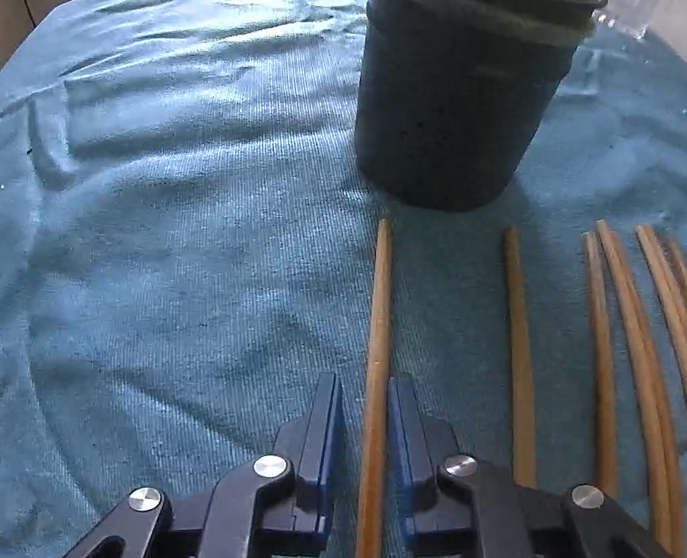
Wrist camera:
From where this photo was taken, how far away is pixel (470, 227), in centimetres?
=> 16.3
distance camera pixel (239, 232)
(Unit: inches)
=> 6.2
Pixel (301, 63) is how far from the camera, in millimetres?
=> 217
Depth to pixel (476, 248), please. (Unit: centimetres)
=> 15.8
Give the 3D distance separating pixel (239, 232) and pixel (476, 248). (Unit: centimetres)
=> 9.4
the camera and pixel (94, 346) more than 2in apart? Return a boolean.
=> True
